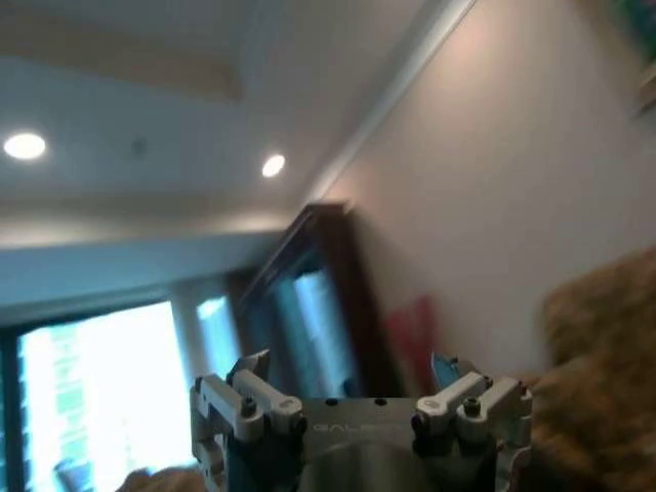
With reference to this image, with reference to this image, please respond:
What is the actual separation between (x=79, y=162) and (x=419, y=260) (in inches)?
89.50

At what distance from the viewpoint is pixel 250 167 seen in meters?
2.837

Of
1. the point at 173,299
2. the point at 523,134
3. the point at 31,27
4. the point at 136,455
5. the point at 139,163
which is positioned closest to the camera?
the point at 31,27

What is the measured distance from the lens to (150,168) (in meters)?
2.350

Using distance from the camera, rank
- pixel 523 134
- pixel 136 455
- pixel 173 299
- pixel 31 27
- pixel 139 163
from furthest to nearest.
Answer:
1. pixel 173 299
2. pixel 136 455
3. pixel 139 163
4. pixel 523 134
5. pixel 31 27

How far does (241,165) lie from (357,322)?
4.412ft

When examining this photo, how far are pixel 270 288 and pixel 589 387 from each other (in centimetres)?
265.7

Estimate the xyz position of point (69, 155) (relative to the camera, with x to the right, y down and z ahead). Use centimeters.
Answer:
(-156.4, -43.8, 198.4)

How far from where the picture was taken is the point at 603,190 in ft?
5.217

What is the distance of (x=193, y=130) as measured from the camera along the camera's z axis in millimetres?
2254

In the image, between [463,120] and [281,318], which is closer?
[463,120]

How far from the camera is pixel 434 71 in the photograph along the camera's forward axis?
7.397ft

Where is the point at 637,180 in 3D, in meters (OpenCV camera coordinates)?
(1.394, -0.244, 1.498)

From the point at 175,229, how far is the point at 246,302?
1251mm

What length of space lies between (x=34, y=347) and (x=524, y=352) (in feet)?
12.542

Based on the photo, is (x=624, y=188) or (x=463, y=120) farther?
(x=463, y=120)

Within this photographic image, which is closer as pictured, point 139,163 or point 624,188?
point 624,188

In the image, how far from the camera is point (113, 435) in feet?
10.046

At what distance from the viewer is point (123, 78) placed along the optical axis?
67.36 inches

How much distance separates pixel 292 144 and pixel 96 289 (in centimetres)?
194.3

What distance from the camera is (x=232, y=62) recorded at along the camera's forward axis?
6.703 feet

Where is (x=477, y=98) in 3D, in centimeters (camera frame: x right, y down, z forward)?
(90.2, -70.8, 203.5)

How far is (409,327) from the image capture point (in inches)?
92.56
